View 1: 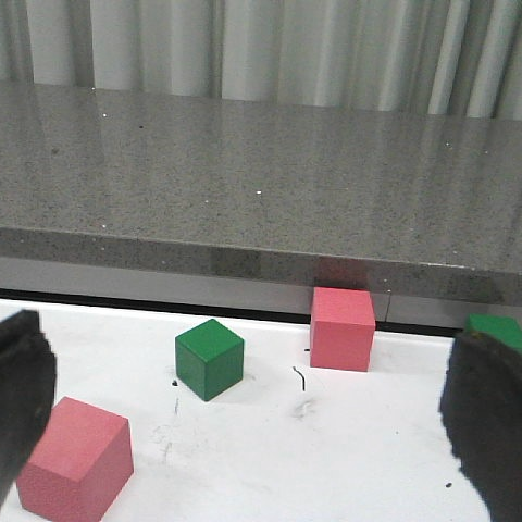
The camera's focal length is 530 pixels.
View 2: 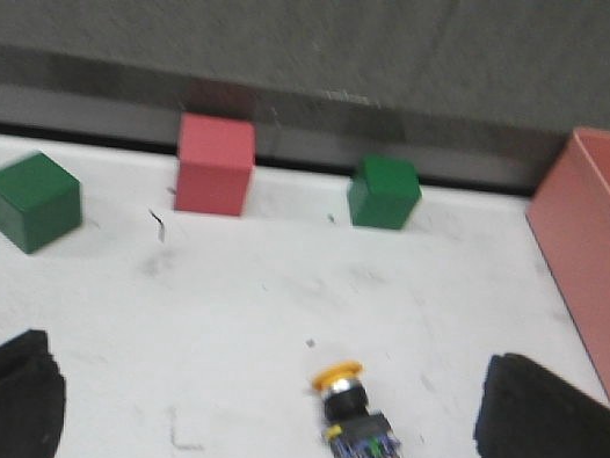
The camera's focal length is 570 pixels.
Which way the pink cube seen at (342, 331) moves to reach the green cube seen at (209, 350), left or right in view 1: left.
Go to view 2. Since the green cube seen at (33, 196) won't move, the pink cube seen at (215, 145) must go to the left in the image to meet it.
